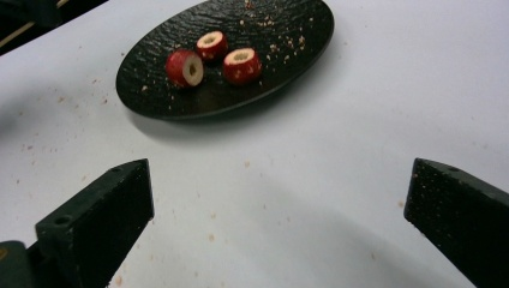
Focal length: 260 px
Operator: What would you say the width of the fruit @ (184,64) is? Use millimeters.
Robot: 32 mm
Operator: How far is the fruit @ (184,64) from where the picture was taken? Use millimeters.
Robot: 209 mm
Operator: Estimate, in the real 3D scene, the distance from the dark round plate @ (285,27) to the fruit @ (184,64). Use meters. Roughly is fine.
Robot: 0.11 m
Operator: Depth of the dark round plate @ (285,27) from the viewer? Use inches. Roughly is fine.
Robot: 10 in
